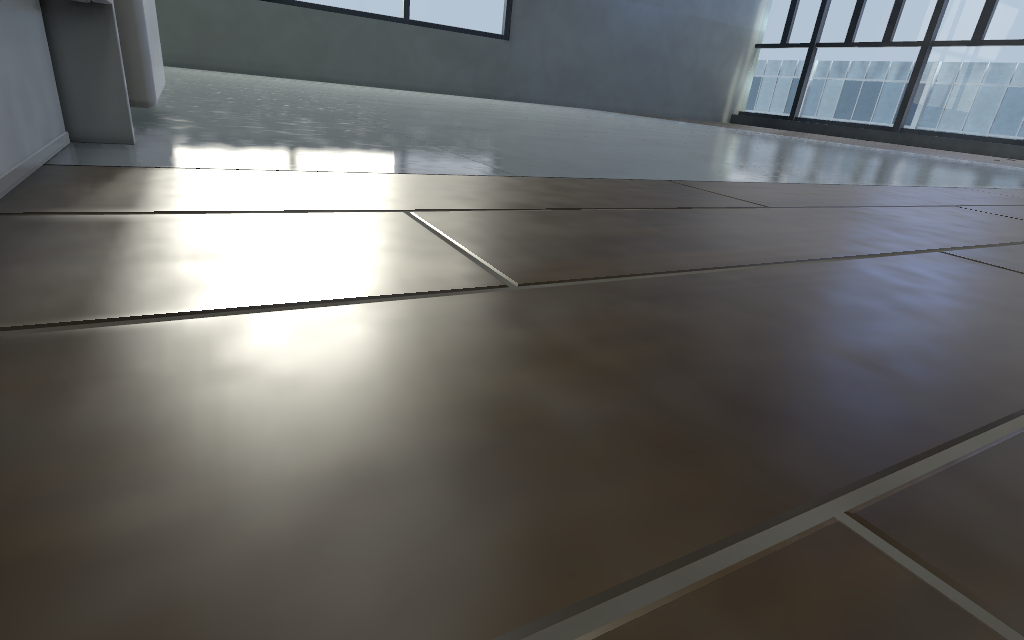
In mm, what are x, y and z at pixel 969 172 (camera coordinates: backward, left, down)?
(-2109, -1771, -571)

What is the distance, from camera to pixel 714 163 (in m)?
1.29

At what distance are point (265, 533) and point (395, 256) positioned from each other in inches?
9.63

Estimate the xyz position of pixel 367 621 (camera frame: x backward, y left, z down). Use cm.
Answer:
(-11.8, 3.1, 6.5)

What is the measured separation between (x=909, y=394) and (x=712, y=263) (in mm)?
199

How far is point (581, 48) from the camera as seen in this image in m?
6.32

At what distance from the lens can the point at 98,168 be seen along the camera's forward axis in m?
0.52

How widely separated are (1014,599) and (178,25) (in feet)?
19.01

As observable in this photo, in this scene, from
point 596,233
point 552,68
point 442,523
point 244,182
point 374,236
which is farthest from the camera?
point 552,68

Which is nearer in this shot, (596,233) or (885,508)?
(885,508)

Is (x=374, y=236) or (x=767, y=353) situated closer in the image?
(x=767, y=353)

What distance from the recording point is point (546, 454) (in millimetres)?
180

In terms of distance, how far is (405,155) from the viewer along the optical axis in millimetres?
844

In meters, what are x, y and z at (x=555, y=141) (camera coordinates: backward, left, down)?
(-1.410, -0.113, -0.462)

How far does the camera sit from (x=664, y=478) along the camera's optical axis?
0.572 ft

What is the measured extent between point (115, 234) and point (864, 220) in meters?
0.81

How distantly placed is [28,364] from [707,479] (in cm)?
24.2

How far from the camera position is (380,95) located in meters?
3.34

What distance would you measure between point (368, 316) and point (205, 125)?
2.880ft

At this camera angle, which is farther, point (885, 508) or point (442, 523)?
point (885, 508)

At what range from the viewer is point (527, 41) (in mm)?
5976

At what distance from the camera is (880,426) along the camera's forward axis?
0.720ft

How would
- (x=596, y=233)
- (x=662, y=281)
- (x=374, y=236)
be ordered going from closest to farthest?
1. (x=662, y=281)
2. (x=374, y=236)
3. (x=596, y=233)
